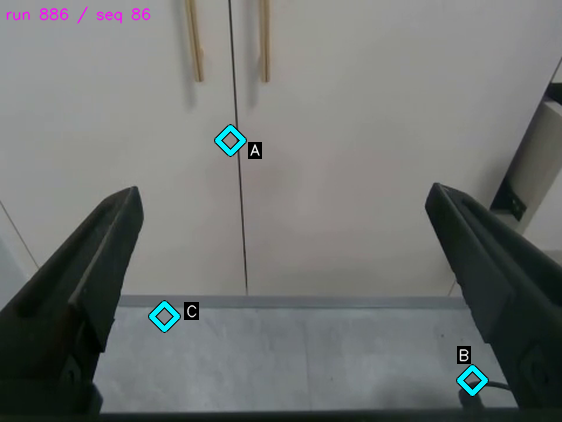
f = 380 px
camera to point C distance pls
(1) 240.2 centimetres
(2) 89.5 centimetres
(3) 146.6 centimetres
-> (2)
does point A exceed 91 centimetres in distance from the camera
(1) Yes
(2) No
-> (2)
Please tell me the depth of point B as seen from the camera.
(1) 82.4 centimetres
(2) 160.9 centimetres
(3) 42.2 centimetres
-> (1)
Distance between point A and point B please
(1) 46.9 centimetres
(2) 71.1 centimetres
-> (2)
